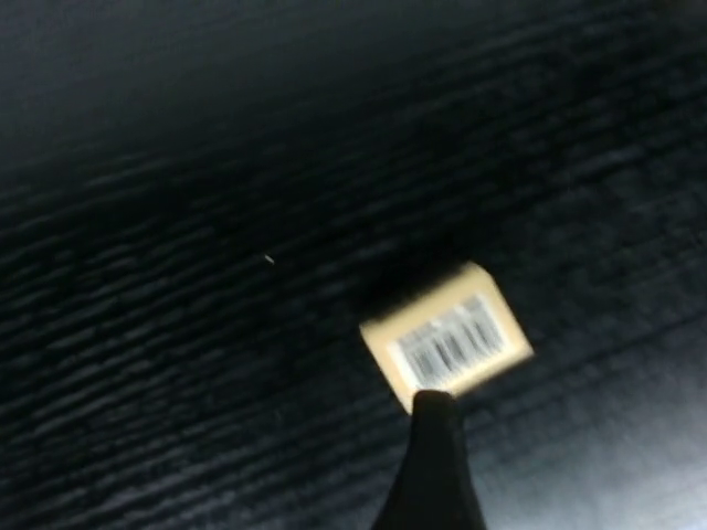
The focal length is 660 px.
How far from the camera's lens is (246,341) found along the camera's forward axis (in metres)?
0.176

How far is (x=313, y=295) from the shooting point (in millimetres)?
175

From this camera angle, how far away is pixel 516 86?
0.564ft

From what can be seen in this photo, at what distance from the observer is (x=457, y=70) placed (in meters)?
0.171

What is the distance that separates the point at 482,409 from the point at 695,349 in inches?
2.34

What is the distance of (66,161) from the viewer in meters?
0.169

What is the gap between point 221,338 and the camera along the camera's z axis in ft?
0.576

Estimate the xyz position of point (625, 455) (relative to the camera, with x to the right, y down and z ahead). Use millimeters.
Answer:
(74, 49, 181)

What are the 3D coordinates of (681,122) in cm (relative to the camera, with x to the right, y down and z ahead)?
(8.6, -4.0, 17.5)

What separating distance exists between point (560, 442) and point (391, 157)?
0.088 m

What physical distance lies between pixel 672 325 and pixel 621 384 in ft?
0.069

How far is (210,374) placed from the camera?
0.176 metres

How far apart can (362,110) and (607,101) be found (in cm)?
6.3

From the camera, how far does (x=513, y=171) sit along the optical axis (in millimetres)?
174
